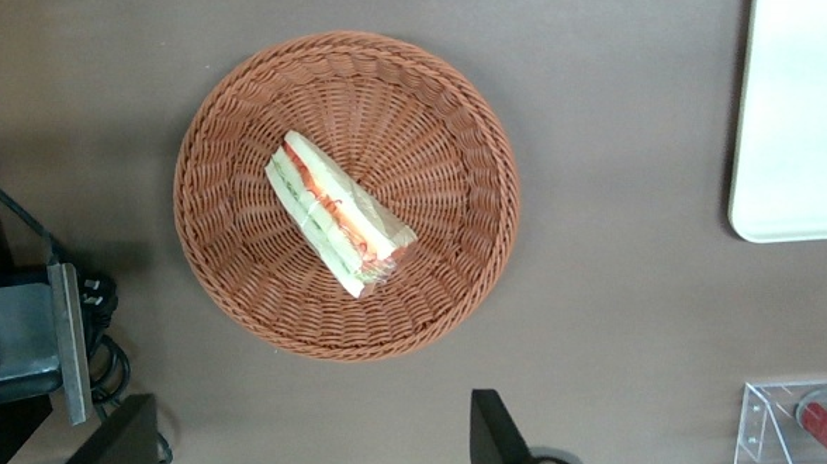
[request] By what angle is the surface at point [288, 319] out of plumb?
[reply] about 33°
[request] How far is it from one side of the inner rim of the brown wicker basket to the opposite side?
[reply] about 27.3 cm
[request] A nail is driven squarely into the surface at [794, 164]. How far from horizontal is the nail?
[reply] about 89°
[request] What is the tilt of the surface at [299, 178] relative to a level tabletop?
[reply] about 50°
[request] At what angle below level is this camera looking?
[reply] about 69°
